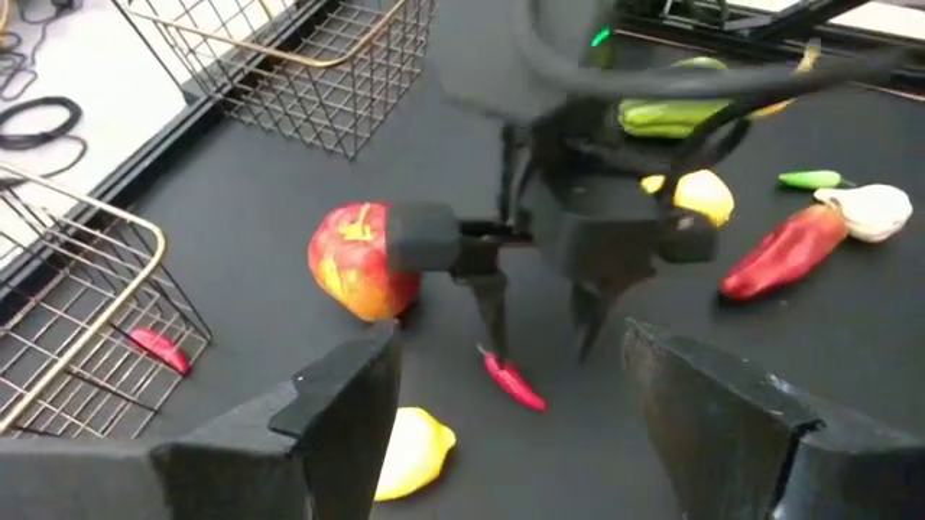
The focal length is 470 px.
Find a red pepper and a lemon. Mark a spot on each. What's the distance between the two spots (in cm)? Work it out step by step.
Red pepper: at (804, 239), depth ~ 35.9 cm
Lemon: at (422, 441), depth ~ 27.7 cm
Difference across the image ~ 31.3 cm
Depth difference = 35.9 - 27.7 = 8.2 cm
Distance = sqrt(difference across the image**2 + depth difference**2) = sqrt(31.3**2 + 8.2**2) = 32.4 cm
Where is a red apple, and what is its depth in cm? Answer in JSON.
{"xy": [377, 291], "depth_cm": 31.5}
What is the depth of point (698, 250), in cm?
26.2
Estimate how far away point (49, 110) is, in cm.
182.6
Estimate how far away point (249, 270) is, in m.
0.392
